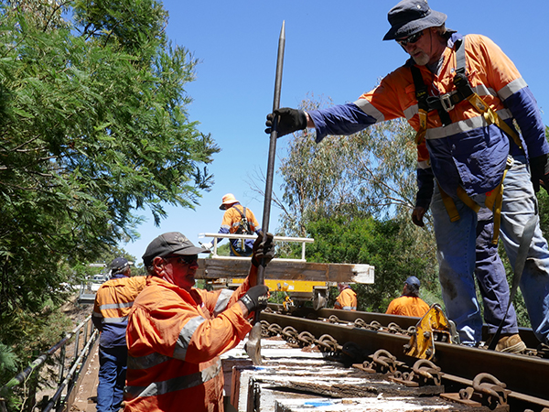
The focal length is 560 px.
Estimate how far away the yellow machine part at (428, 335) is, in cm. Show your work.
Edge pixels: (407, 355), (450, 320)
Physical span ≈ 31.0 cm
Span in the image = √((450 − 407)² + (355 − 320)²) = 55 px
Depth = focal length × physical span ÷ span in the image = 560 × 31.0 ÷ 55 = 315.6 cm
